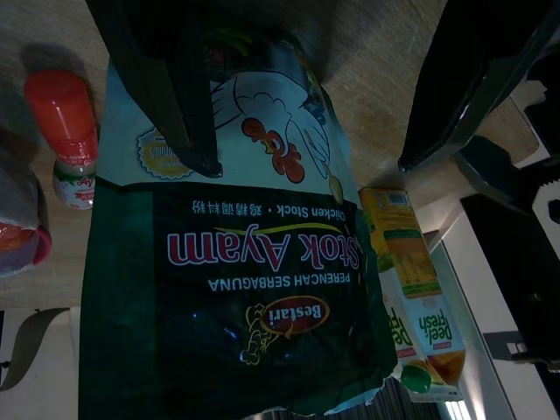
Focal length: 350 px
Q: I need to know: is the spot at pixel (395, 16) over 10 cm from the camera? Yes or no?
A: Yes.
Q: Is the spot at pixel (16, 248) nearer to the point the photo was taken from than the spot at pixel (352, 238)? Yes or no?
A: No.
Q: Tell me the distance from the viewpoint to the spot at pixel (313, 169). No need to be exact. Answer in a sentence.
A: The spot at pixel (313, 169) lies at roughly 17 cm from the camera.
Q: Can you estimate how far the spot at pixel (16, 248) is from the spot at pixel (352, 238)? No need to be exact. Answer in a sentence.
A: A straight line from the spot at pixel (352, 238) to the spot at pixel (16, 248) would be 22 cm long.
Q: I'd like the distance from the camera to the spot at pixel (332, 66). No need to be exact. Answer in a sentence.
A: The estimated depth of the spot at pixel (332, 66) from the camera is 22 cm.
